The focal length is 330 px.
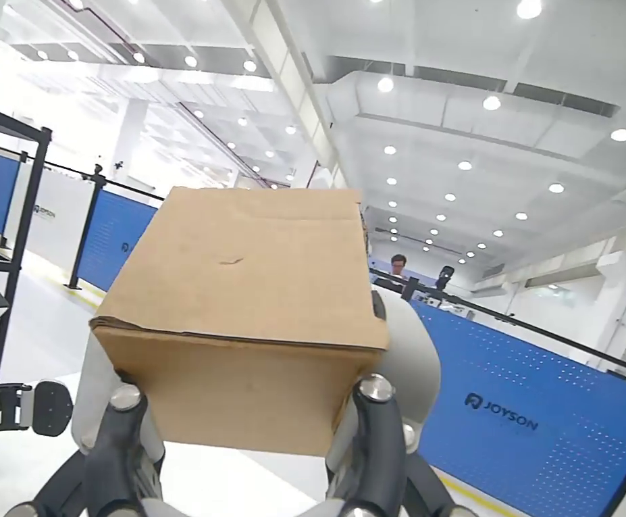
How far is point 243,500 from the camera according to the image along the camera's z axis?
479mm

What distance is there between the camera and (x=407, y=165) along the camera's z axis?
6.018 m

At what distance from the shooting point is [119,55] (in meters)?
4.780

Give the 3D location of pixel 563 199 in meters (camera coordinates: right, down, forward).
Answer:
(3.644, -0.842, 5.426)

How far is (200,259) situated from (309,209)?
1.84 inches

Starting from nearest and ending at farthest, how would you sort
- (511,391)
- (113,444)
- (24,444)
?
(113,444) → (24,444) → (511,391)

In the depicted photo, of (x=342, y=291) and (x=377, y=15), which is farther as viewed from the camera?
(x=377, y=15)

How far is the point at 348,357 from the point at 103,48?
619.1 cm

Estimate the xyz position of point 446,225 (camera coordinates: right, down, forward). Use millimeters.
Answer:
(2528, -565, 6988)

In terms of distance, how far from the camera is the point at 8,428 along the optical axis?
25.4 centimetres

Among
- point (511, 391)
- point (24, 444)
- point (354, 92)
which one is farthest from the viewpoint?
point (354, 92)

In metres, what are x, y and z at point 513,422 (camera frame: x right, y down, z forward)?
(1.150, 0.955, 1.969)

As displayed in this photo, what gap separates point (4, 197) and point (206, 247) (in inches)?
150.59

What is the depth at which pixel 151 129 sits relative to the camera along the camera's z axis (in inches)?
231.40

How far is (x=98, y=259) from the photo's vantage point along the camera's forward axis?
2.500m

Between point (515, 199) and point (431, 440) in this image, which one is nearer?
point (431, 440)

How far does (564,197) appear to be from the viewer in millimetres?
5371

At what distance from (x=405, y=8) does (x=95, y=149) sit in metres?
4.841

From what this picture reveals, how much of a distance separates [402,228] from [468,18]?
4142mm

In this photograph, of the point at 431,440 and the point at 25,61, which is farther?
the point at 25,61

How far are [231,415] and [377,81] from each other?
16.893 feet

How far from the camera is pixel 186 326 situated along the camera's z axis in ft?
0.263

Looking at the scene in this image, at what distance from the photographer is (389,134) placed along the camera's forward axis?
5.439m
